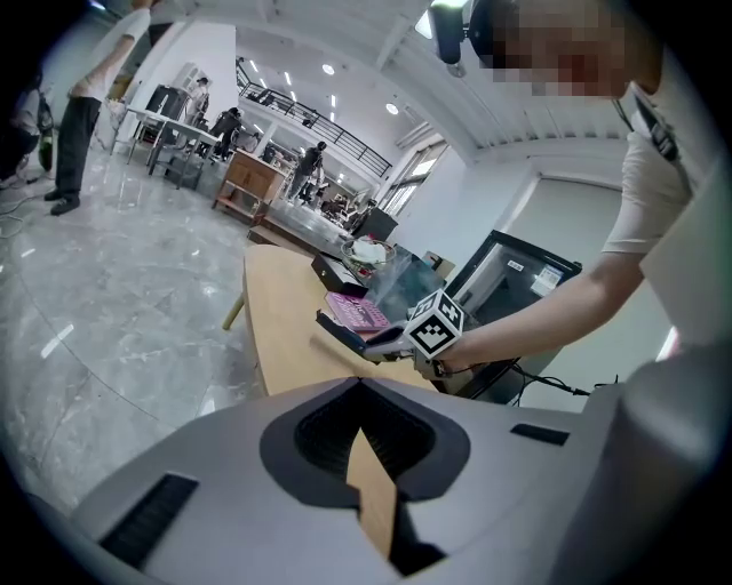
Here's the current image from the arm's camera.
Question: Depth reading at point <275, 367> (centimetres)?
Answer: 27 cm.

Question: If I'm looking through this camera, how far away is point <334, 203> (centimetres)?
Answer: 565 cm.

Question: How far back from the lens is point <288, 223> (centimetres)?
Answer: 222 cm.

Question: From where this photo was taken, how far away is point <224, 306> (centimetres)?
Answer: 79 cm.

